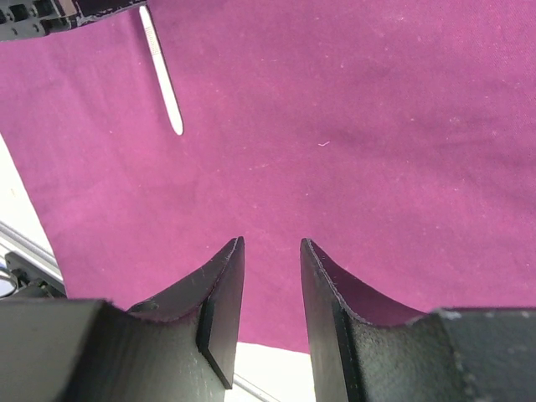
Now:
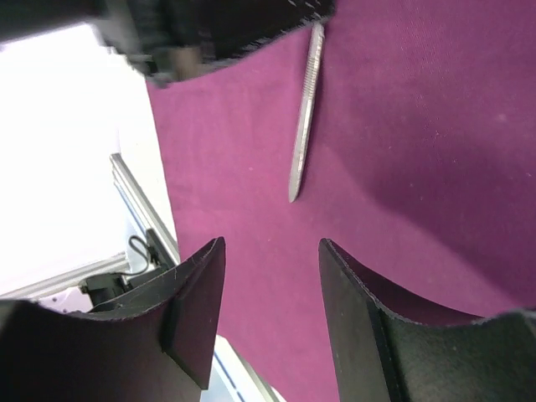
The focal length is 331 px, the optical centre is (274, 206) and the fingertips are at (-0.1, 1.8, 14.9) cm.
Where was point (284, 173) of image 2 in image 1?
[139, 123]
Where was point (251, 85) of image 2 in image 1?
[97, 63]
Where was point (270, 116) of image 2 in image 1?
[120, 82]
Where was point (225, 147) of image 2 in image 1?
[84, 125]
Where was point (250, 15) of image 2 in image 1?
out of view
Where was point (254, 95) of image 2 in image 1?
[101, 70]
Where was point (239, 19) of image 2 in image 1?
out of view
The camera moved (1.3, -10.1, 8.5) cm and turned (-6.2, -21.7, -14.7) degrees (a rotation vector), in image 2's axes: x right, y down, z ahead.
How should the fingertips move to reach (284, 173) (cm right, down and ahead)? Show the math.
In image 1: (139, 123)
Lens distortion: small
With the camera's turn undone = (139, 123) rotated by (6.2, 21.7, 14.7) degrees = (296, 75)
Disparity in y = 75 - 173 = -98 px
Pixels from centre = 75 - 206 = -131 px
Depth = (focal length * move down - pixels from centre * move ahead) / disparity = (331 * (-10.1) - (-131) * 8.5) / (-98) = (-3343.1 - (-1113.5)) / (-98) = -2229.6 / (-98) = 22.8 cm
Right of the camera = (x - centre x) * depth / focal length = (284 - 274) * 22.8 / 331 = 0.7 cm
Down from the camera = (y - centre y) * depth / focal length = (173 - 206) * 22.8 / 331 = -2.3 cm
Offset = (right, down, depth) - fingertips = (0.7, -2.3, 22.8) - (-0.1, 1.8, 14.9) = (0.8, -4.1, 7.9) cm
Would the fingertips close on that exact spot? no
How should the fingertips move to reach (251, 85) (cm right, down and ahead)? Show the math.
In image 1: (97, 63)
Lens distortion: small
With the camera's turn undone = (97, 63) rotated by (6.2, 21.7, 14.7) degrees = (273, 11)
Disparity in y = 11 - 85 = -74 px
Pixels from centre = 11 - 206 = -195 px
Depth = (focal length * move down - pixels from centre * move ahead) / disparity = (331 * (-10.1) - (-195) * 8.5) / (-74) = (-3343.1 - (-1657.5)) / (-74) = -1685.6 / (-74) = 22.8 cm
Right of the camera = (x - centre x) * depth / focal length = (251 - 274) * 22.8 / 331 = -1.6 cm
Down from the camera = (y - centre y) * depth / focal length = (85 - 206) * 22.8 / 331 = -8.3 cm
Offset = (right, down, depth) - fingertips = (-1.6, -8.3, 22.8) - (-0.1, 1.8, 14.9) = (-1.5, -10.1, 7.9) cm
Would the fingertips close on that exact spot? no
